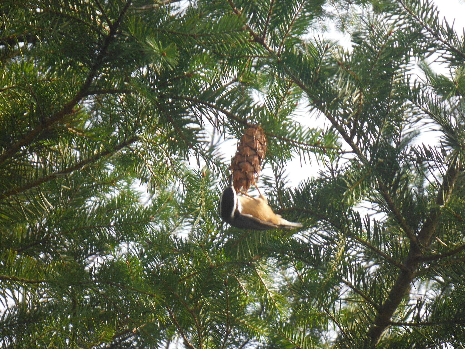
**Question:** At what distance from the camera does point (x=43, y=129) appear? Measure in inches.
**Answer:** About 27 in from the camera.

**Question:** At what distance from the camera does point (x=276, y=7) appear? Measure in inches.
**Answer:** About 27 in from the camera.

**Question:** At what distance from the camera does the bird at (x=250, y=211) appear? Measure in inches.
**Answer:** About 27 in from the camera.

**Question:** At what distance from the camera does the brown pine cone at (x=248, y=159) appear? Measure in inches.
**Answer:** About 27 in from the camera.

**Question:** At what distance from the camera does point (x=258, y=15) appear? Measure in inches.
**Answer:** About 28 in from the camera.

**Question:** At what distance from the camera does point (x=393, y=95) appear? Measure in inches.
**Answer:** About 35 in from the camera.

